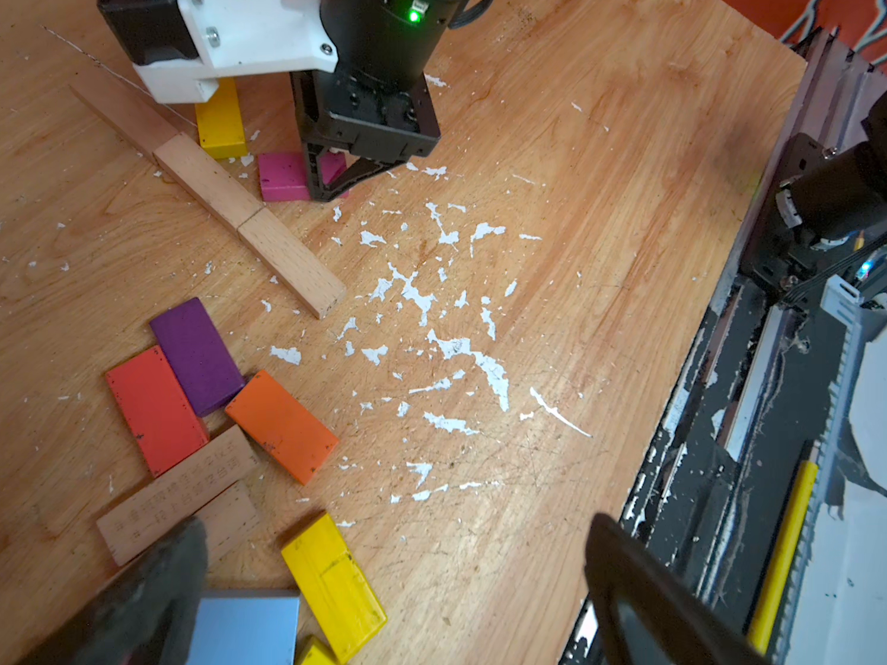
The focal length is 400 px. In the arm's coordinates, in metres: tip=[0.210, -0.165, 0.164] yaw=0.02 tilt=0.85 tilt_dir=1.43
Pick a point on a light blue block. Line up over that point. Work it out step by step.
Light blue block: at (245, 633)
Where the gripper would land: (351, 499)
Gap right in the picture ≈ -0.050 m
Gap up in the picture ≈ -0.055 m
Picture right, in the arm's axes = (cos(yaw), sin(yaw)) = (cos(0.02), sin(0.02)) = (1.000, 0.020)
Picture up, in the arm's axes = (-sin(yaw), cos(yaw)) = (-0.020, 1.000)
Move = gap right × picture right + gap up × picture up = -0.050 × (1.000, 0.020) + (-0.055) × (-0.020, 1.000) = (-0.049, -0.056) m
Goal = tip + move = (0.210, -0.165) + (-0.049, -0.056) = (0.161, -0.221) m
Distance to move = √((-0.049)² + (-0.056)²) = 0.074 m
Lined up to begin with (within 0.02 m)? 0.074 ≥ 0.02, so no
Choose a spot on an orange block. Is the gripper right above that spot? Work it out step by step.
Orange block: at (265, 411)
Where the gripper would land: (351, 499)
Gap right in the picture ≈ -0.051 m
Gap up in the picture ≈ 0.044 m
Picture right, in the arm's axes = (cos(yaw), sin(yaw)) = (cos(0.02), sin(0.02)) = (1.000, 0.020)
Picture up, in the arm's axes = (-sin(yaw), cos(yaw)) = (-0.020, 1.000)
Move = gap right × picture right + gap up × picture up = -0.051 × (1.000, 0.020) + 0.044 × (-0.020, 1.000) = (-0.052, 0.043) m
Goal = tip + move = (0.210, -0.165) + (-0.052, 0.043) = (0.158, -0.122) m
Distance to move = √((-0.052)² + 0.043²) = 0.067 m
Lined up (within 0.02 m)? 0.067 ≥ 0.02, so no
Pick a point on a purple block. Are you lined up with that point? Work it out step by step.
Purple block: at (209, 376)
Where the gripper would land: (351, 499)
Gap right in the picture ≈ -0.084 m
Gap up in the picture ≈ 0.062 m
Picture right, in the arm's axes = (cos(yaw), sin(yaw)) = (cos(0.02), sin(0.02)) = (1.000, 0.020)
Picture up, in the arm's axes = (-sin(yaw), cos(yaw)) = (-0.020, 1.000)
Move = gap right × picture right + gap up × picture up = -0.084 × (1.000, 0.020) + 0.062 × (-0.020, 1.000) = (-0.085, 0.060) m
Goal = tip + move = (0.210, -0.165) + (-0.085, 0.060) = (0.125, -0.105) m
Distance to move = √((-0.085)² + 0.060²) = 0.104 m
Lined up (within 0.02 m)? 0.104 ≥ 0.02, so no
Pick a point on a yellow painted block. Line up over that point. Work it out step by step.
Yellow painted block: at (340, 596)
Where the gripper would land: (351, 499)
Gap right in the picture ≈ -0.006 m
Gap up in the picture ≈ -0.042 m
Picture right, in the arm's axes = (cos(yaw), sin(yaw)) = (cos(0.02), sin(0.02)) = (1.000, 0.020)
Picture up, in the arm's axes = (-sin(yaw), cos(yaw)) = (-0.020, 1.000)
Move = gap right × picture right + gap up × picture up = -0.006 × (1.000, 0.020) + (-0.042) × (-0.020, 1.000) = (-0.005, -0.042) m
Goal = tip + move = (0.210, -0.165) + (-0.005, -0.042) = (0.205, -0.207) m
Distance to move = √((-0.005)² + (-0.042)²) = 0.042 m
Lined up to begin with (within 0.02 m)? 0.042 ≥ 0.02, so no
